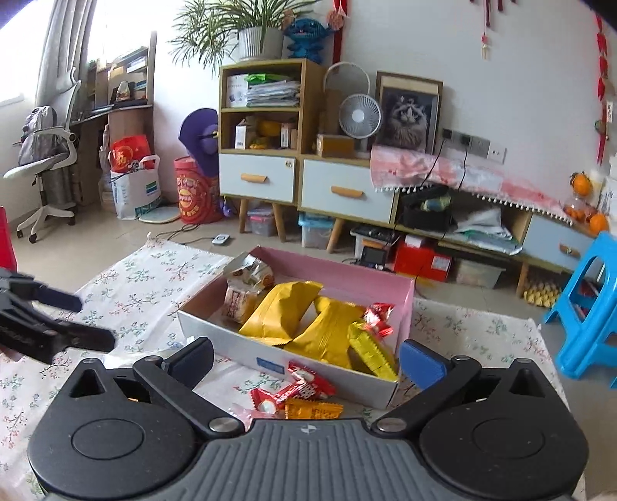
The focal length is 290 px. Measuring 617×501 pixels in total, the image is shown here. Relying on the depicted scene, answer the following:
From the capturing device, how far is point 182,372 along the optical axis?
0.095 meters

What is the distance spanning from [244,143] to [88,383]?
1.243 meters

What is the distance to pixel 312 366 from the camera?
0.851ft

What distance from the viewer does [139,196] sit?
1.461 metres

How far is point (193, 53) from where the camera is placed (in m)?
1.023

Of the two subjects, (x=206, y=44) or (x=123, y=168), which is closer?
(x=206, y=44)

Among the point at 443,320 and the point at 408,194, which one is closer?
the point at 443,320

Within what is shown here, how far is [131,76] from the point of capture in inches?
55.85

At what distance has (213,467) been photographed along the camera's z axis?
0.136 ft

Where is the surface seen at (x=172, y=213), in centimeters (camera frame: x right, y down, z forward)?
(-82.5, -35.4, 155.1)

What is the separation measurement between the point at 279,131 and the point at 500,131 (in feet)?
3.319

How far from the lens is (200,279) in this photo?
17.54 inches

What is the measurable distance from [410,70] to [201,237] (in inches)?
49.23

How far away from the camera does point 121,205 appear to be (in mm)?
1461

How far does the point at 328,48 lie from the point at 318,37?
0.075 metres

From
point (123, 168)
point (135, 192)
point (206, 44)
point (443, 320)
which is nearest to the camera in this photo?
point (443, 320)

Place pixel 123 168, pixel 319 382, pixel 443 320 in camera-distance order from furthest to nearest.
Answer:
pixel 123 168
pixel 443 320
pixel 319 382

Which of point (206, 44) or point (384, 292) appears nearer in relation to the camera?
point (384, 292)

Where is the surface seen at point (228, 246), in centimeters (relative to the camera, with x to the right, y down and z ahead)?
(-36.5, -11.6, 123.9)

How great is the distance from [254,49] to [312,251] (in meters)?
0.935

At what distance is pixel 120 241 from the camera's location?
1.274 metres

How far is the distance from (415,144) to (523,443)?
1298mm

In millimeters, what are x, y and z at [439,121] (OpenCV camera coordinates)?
(568, -663, 1037)
